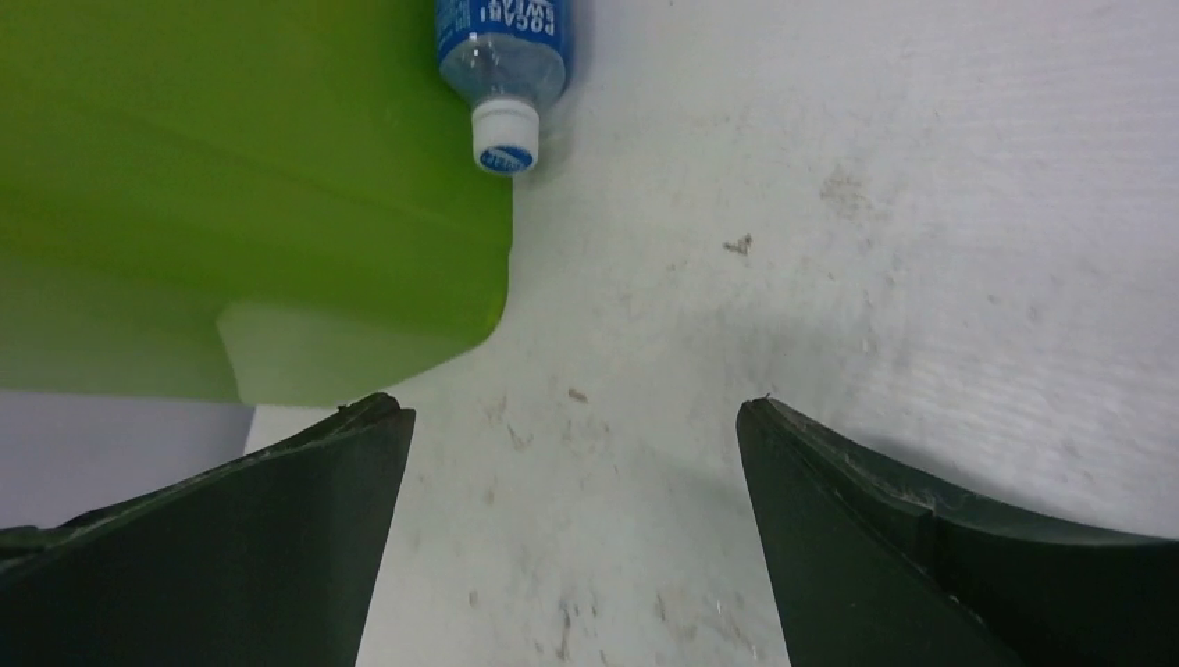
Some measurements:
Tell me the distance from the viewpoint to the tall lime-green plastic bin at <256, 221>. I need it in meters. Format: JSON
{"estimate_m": 0.225}
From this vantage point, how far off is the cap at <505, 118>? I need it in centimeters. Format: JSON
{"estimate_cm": 27.6}
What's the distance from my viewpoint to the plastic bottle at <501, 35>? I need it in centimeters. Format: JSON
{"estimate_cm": 27.0}
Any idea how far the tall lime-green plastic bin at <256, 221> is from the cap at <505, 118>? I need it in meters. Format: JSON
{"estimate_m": 0.115}
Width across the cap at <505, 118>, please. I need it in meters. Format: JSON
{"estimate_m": 0.029}
